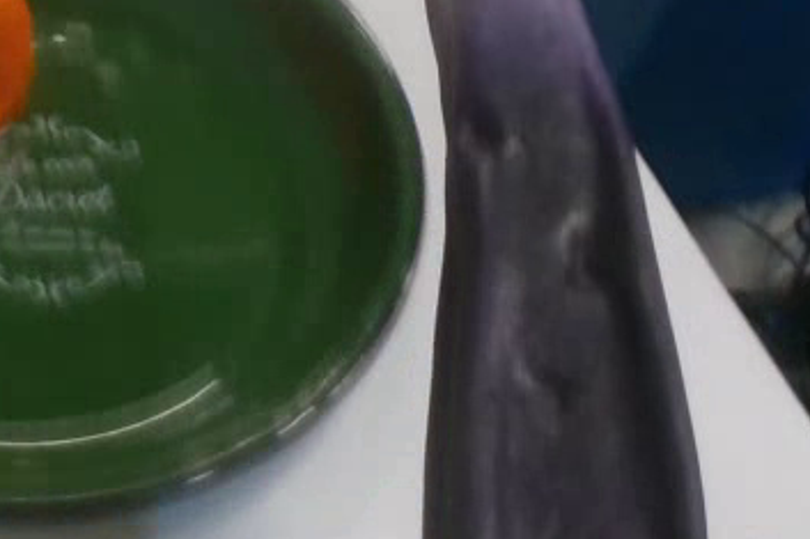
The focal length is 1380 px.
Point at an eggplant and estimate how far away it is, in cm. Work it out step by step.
Pixel: (563, 512)
Endpoints: (434, 378), (680, 378)
Size in the image = 680 − 434 = 246 px
Physical size ≈ 3.0 cm
Distance from the camera = focal length × physical size ÷ size in the image = 1380 × 3.0 ÷ 246 = 16.8 cm
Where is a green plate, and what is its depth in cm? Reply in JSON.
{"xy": [83, 310], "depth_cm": 39.3}
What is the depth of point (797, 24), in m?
0.940
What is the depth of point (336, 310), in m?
0.397
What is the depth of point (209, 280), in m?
0.406
